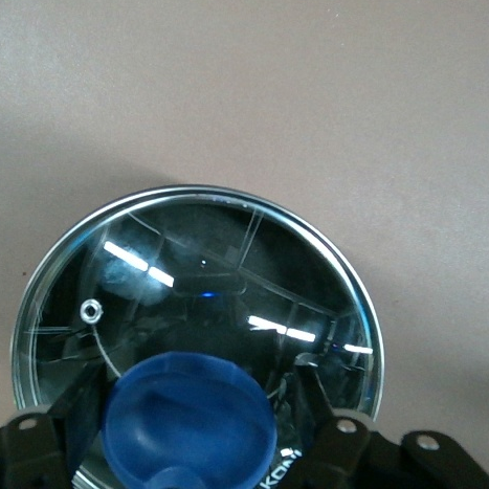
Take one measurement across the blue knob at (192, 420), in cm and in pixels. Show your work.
Physical size: about 6.0 cm
Endpoints: (103, 420), (275, 420)
Size in the image = 275 - 103 = 172 px
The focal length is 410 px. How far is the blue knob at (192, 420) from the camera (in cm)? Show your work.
Distance from the camera = focal length * physical size / size in the image = 410 * 6.0 / 172 = 14.3 cm
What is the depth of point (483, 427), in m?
0.275
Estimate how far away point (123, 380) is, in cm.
14.2
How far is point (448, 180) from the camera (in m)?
0.255
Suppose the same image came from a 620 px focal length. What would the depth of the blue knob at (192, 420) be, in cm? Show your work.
Distance from the camera = focal length * physical size / size in the image = 620 * 6.0 / 172 = 21.6 cm
